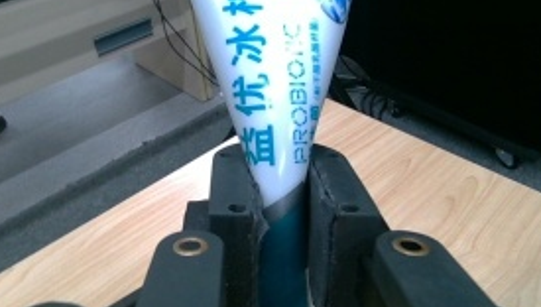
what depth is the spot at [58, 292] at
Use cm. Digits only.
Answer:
36.8
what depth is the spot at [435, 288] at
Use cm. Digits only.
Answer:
6.4
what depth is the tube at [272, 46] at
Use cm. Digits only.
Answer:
8.2
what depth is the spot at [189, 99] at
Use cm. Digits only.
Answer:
175.5
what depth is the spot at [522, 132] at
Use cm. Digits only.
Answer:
111.4
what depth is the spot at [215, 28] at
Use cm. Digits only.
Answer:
8.3
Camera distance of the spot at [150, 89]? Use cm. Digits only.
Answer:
183.7
